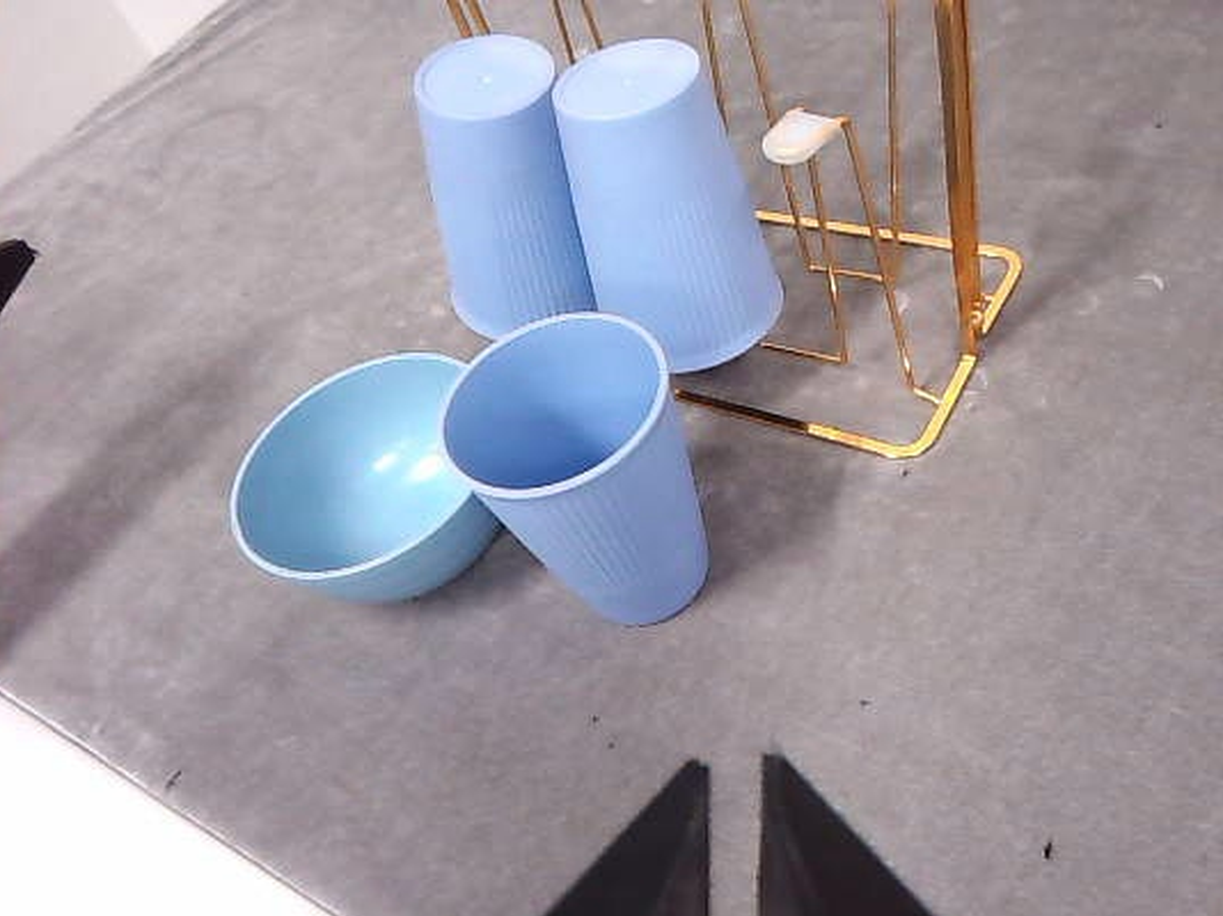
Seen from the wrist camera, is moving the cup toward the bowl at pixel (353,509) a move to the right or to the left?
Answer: Left
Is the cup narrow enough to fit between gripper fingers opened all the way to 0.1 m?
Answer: Yes
